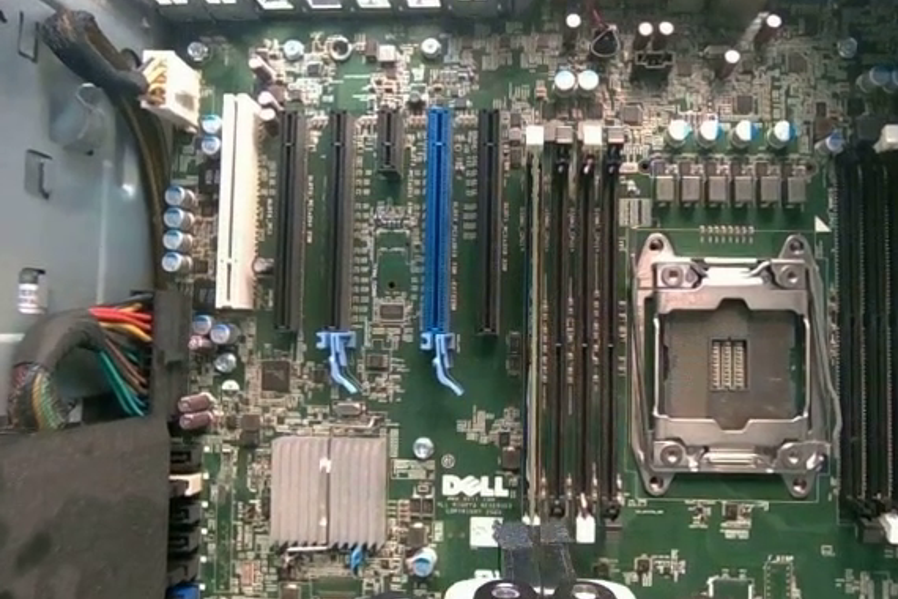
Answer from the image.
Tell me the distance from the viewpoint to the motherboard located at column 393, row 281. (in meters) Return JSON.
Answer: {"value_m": 0.257}
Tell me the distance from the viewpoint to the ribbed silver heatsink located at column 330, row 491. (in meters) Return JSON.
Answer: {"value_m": 0.245}
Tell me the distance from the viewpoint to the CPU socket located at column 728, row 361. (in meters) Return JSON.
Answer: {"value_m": 0.247}
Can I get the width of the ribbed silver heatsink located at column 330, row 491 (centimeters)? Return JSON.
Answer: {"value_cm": 4.5}
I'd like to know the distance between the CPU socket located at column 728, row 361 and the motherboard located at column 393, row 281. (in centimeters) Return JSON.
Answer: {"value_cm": 13.9}
